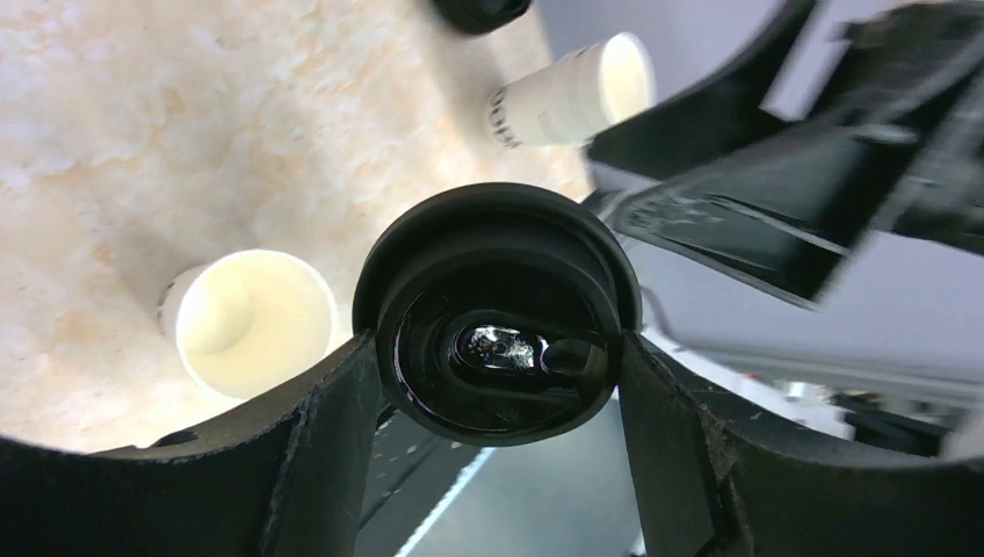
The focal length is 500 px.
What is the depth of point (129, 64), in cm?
32.4
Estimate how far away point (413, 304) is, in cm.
13.8
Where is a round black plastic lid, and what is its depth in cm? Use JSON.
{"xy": [499, 308], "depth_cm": 13.9}
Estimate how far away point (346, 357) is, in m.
0.116
